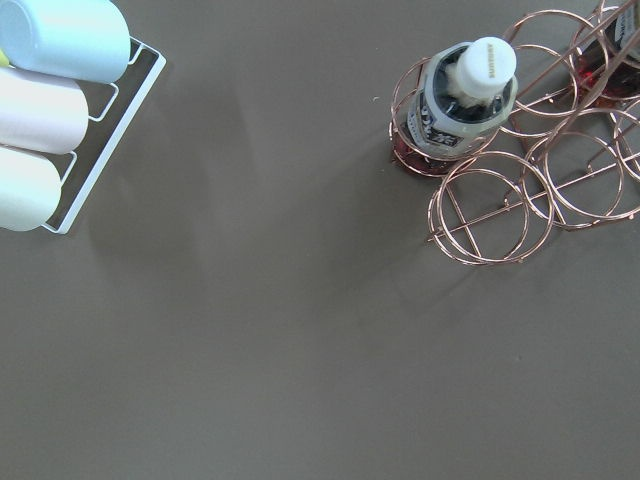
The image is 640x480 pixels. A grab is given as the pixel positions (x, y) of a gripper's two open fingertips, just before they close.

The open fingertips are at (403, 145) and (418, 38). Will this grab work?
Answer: No

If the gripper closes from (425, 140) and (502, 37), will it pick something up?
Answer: Yes

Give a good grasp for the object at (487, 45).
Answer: [[465, 27], [473, 146]]

